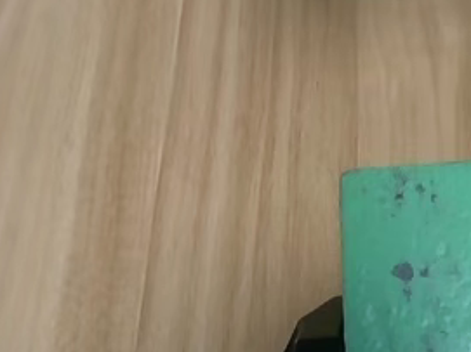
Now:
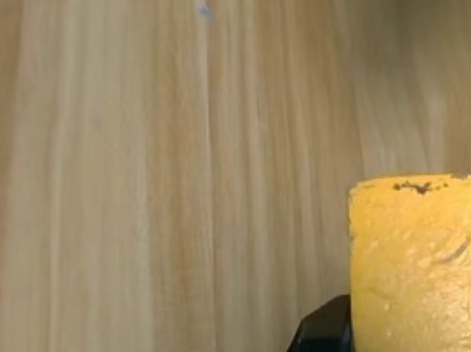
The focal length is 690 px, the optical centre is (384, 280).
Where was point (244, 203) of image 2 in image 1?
[208, 120]
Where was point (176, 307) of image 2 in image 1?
[105, 231]
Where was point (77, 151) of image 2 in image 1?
[17, 45]
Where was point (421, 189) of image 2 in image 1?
moved
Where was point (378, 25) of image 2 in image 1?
out of view
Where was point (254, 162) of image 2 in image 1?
[227, 75]
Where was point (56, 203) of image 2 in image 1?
out of view
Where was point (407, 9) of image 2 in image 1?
out of view
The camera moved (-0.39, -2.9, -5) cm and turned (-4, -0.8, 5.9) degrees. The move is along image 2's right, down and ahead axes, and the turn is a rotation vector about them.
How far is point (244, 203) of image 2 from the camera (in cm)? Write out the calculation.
In image 1: (208, 120)
Lens distortion: small
Corrected for the turn = (208, 120) rotated by (4, 0.8, -5.9) degrees = (197, 88)
Shift in y = 88 - 203 = -115 px
Pixels from centre = 88 - 280 = -192 px
Depth = (focal length · move down - pixels from centre · move ahead) / shift = (690 · (-2.9) - (-192) · (-5)) / (-115) = (-2001 - 960) / (-115) = -2961 / (-115) = 25.7 cm
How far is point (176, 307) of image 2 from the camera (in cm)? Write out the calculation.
In image 1: (105, 231)
Lens distortion: small
Corrected for the turn = (105, 231) rotated by (4, 0.8, -5.9) degrees = (108, 211)
Shift in y = 211 - 307 = -96 px
Pixels from centre = 211 - 280 = -69 px
Depth = (focal length · move down - pixels from centre · move ahead) / shift = (690 · (-2.9) - (-69) · (-5)) / (-96) = (-2001 - 345) / (-96) = -2346 / (-96) = 24.4 cm
